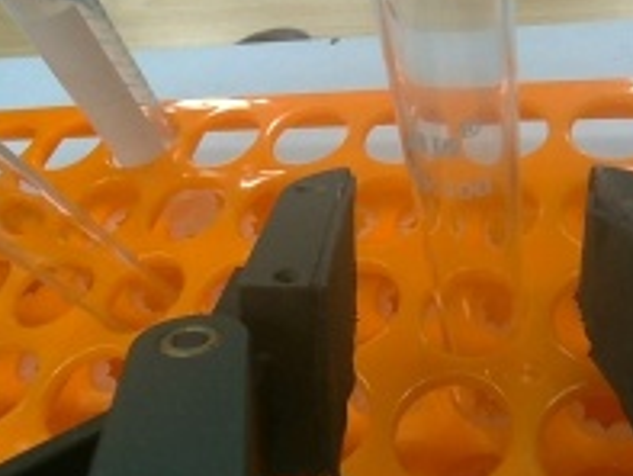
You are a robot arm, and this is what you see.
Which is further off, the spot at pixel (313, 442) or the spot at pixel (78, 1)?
the spot at pixel (78, 1)
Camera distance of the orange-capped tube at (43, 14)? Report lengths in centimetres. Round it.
approximately 14cm
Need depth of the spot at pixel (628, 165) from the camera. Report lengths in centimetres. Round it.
approximately 13cm
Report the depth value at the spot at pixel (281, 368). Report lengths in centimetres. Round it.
approximately 8cm
